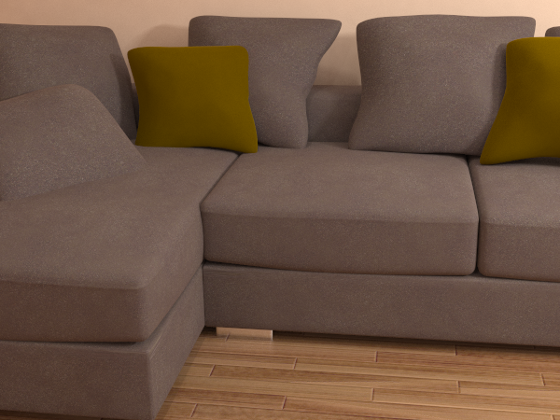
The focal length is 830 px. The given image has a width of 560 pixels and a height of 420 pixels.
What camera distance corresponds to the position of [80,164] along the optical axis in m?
3.14

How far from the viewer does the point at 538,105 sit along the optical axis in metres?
3.23

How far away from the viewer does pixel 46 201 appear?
9.57 feet

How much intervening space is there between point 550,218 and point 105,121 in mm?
1730

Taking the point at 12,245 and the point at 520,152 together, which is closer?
the point at 12,245

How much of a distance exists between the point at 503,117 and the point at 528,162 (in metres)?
0.21

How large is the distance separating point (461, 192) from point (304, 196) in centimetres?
58

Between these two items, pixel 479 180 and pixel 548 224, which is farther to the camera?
pixel 479 180

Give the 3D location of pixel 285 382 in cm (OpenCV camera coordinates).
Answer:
(2, 60, 287)

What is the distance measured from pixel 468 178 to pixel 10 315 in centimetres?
176

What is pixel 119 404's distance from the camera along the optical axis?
256 cm

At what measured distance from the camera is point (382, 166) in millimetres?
3296

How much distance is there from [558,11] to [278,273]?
201 cm

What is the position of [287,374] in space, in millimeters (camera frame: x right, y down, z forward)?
(25, 579, 2920)

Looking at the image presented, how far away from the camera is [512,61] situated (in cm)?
340

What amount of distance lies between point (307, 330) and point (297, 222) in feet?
1.42

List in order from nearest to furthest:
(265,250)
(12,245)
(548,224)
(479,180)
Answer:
(12,245), (548,224), (265,250), (479,180)

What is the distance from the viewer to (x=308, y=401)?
9.03ft

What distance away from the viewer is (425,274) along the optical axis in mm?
2962

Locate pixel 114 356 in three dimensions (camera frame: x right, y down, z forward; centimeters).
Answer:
(-50, 44, 250)

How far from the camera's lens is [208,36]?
12.7ft

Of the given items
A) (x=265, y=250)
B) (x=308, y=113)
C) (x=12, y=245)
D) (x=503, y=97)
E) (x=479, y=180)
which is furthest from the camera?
(x=308, y=113)
